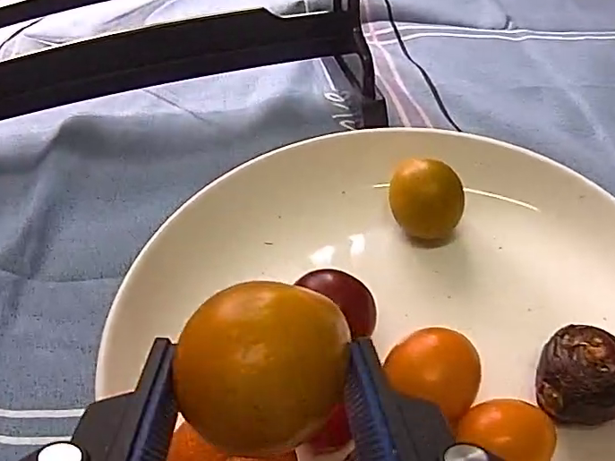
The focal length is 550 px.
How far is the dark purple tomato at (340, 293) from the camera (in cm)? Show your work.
True size ≈ 3.1 cm
Opposite edges: (315, 270), (375, 325)
Size in the image = √((375 - 315)² + (325 - 270)²) = 81 px
Depth = focal length × true size / size in the image = 550 × 3.1 / 81 = 21.0 cm
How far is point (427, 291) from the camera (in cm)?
24.2
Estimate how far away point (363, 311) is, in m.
0.202
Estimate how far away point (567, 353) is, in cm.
18.4
